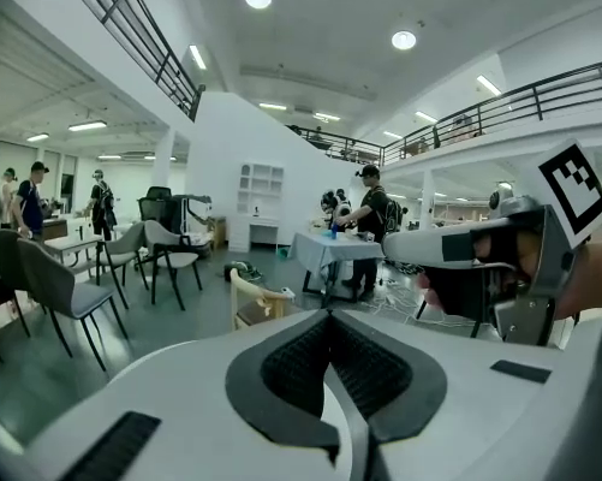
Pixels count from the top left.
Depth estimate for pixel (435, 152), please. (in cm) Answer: ~383.1 cm.
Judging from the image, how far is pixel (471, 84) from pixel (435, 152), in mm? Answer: ~3405 mm.
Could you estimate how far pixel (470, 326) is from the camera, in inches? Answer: ~63.6 in.
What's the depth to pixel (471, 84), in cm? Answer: ~314.0 cm.
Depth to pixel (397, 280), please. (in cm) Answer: ~323.6 cm.
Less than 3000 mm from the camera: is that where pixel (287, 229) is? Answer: No.
